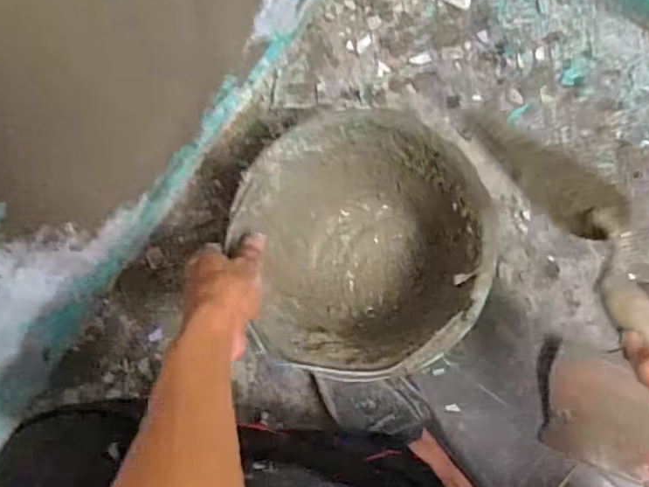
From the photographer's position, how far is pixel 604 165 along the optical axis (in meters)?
0.767

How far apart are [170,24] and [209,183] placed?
0.829 feet

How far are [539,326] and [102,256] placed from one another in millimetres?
555

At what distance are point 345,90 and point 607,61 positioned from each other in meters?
0.345

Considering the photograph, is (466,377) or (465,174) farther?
(466,377)

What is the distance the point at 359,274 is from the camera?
2.547ft

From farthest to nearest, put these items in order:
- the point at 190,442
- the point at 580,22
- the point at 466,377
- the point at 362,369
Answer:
the point at 580,22
the point at 466,377
the point at 362,369
the point at 190,442

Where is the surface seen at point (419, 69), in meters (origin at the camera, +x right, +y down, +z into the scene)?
(0.130, -0.230, 0.828)

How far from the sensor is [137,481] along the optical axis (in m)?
0.318

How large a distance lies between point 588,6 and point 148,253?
67.1 centimetres

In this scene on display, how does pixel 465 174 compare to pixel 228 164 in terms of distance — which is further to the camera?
pixel 228 164

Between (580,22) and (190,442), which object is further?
(580,22)

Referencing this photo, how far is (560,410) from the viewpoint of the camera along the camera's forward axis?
69.4 cm

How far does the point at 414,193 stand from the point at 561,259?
0.688ft

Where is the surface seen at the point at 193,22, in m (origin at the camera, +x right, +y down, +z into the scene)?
(-0.133, -0.225, 0.660)

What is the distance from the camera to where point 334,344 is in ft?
2.061

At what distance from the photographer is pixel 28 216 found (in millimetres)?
622

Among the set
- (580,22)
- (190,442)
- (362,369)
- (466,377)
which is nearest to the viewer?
(190,442)

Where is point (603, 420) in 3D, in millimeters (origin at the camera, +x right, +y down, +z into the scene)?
(335, 213, 678)

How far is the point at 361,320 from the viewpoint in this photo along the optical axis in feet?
2.478

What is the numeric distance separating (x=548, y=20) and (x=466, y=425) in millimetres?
541

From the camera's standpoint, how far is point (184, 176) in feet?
2.666

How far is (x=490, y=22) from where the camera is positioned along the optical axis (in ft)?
2.704
